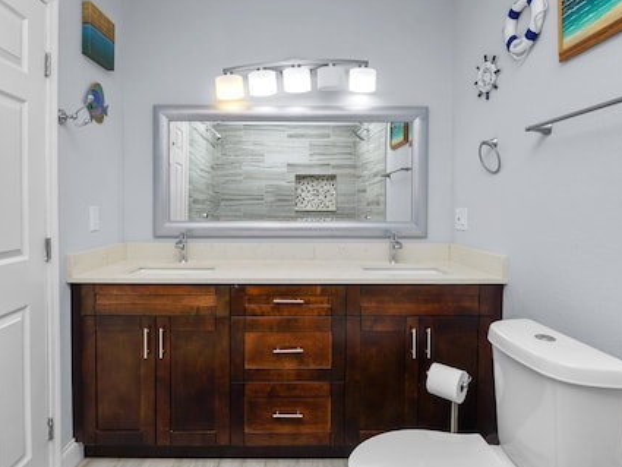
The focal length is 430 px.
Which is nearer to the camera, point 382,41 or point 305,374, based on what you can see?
point 305,374

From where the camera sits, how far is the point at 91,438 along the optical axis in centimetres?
188

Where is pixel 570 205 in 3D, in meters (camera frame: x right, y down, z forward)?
(0.87, -0.10, 1.49)

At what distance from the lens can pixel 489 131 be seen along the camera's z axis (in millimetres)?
2048

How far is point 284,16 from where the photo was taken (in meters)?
2.34

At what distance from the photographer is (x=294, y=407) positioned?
6.34 ft

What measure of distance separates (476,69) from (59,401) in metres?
2.44

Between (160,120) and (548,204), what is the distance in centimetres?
195

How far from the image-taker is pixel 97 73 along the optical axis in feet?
6.59

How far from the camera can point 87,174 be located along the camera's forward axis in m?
1.94

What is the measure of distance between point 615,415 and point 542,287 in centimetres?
62

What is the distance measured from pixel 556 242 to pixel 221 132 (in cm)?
171

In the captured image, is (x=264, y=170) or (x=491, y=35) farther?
(x=264, y=170)

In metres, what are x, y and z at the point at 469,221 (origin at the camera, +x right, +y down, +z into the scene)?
(0.83, -0.07, 2.30)

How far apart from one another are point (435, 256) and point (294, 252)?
2.62 feet

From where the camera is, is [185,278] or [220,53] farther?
[220,53]

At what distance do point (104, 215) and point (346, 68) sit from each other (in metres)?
1.53

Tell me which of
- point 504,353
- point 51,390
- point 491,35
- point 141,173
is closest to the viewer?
point 504,353

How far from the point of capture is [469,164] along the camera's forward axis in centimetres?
227

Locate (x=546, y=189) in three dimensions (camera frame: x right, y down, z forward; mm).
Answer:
(865, -165, 1615)

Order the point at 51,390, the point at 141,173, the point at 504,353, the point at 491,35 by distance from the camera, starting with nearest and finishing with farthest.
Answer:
the point at 504,353
the point at 51,390
the point at 491,35
the point at 141,173

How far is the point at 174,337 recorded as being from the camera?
6.17ft

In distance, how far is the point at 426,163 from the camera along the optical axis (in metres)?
2.46
